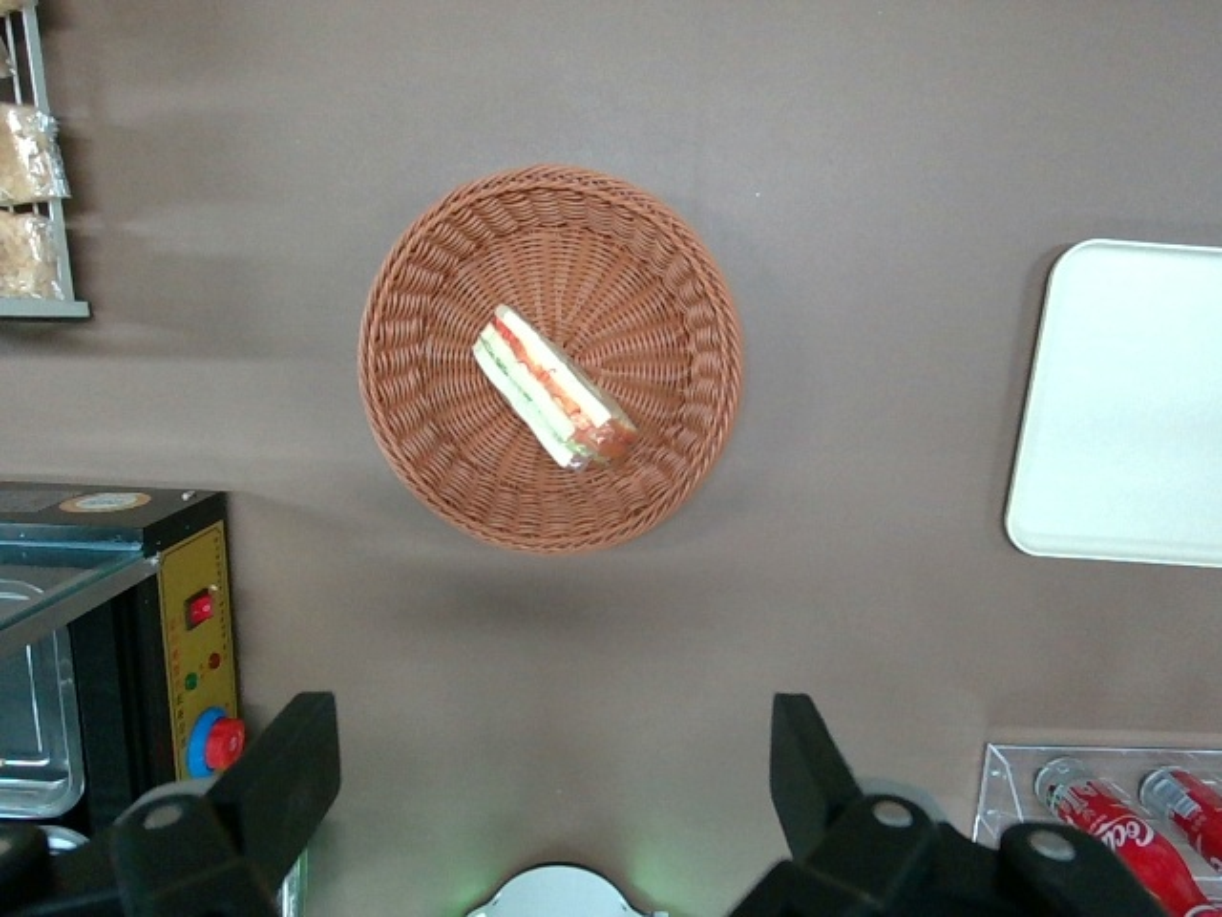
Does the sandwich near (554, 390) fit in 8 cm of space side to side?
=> Yep
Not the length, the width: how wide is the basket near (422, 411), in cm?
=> 29.1
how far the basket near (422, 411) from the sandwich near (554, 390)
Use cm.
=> 14.2
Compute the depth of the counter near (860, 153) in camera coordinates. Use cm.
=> 58.2
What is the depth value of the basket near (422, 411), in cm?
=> 60.6
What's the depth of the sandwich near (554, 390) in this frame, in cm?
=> 52.3
